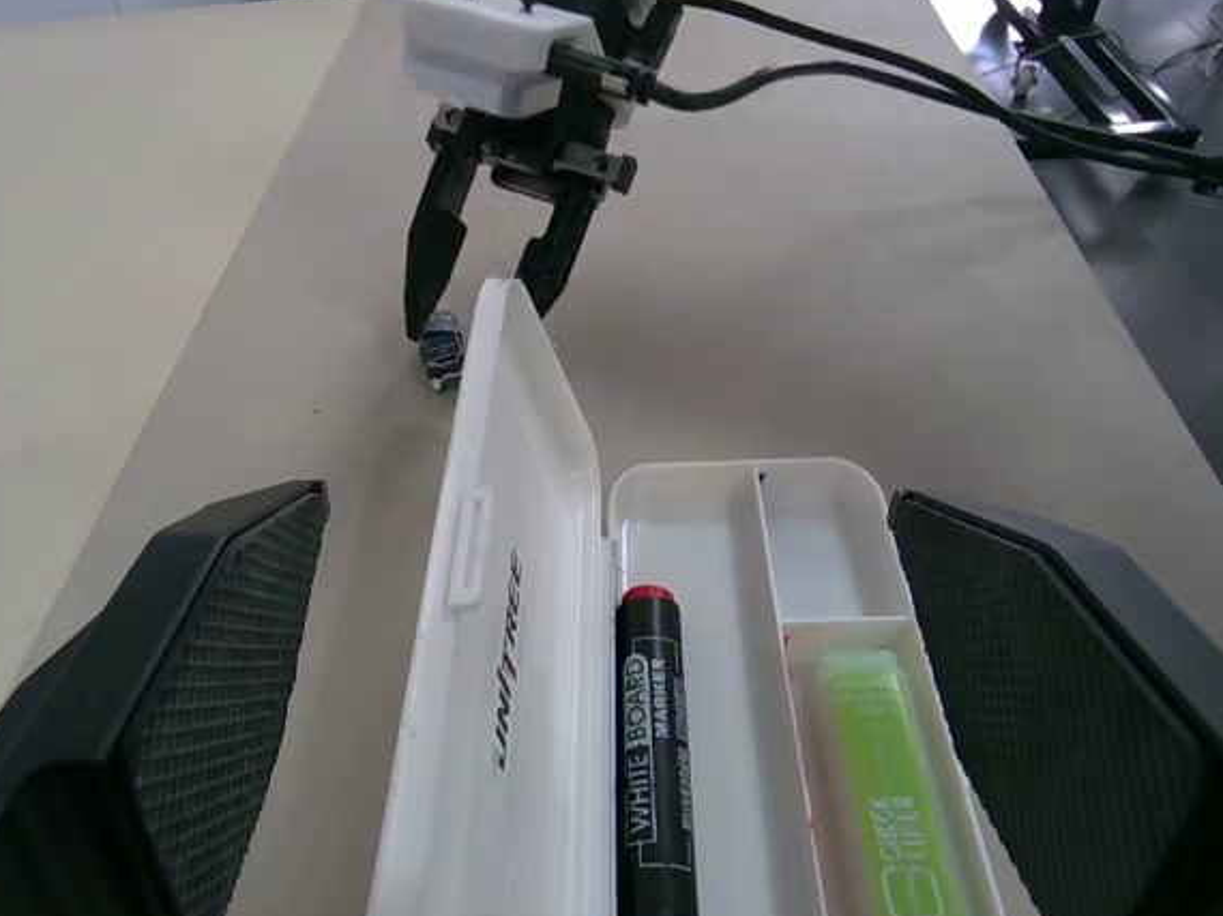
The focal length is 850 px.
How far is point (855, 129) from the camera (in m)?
0.409
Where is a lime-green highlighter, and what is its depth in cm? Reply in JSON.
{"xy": [908, 912], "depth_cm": 17.9}
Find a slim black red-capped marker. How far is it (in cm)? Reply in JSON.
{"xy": [655, 852], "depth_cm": 19.2}
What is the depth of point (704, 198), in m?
0.385
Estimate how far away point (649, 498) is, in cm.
27.1
